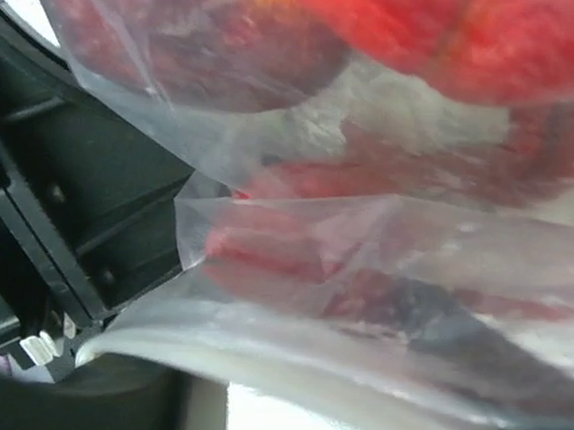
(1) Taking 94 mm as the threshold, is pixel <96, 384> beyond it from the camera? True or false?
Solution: false
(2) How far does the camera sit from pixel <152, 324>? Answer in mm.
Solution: 99
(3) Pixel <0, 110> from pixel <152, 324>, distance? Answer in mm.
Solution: 75
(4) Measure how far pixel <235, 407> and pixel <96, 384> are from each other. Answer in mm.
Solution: 205
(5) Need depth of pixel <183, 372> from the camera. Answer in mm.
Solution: 92
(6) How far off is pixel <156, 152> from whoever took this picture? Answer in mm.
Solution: 158
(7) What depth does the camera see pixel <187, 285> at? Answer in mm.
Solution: 123
